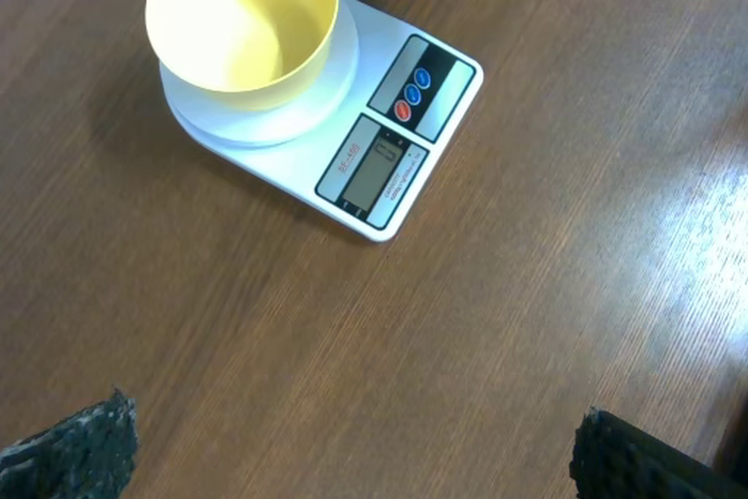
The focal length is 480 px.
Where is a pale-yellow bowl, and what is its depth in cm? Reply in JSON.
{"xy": [242, 46], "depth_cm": 32.9}
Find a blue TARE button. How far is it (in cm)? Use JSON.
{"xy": [422, 75], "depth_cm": 34.2}
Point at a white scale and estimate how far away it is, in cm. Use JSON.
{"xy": [347, 147], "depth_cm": 33.1}
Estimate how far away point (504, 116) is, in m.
0.353
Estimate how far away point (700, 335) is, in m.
0.313
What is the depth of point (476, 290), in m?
0.327
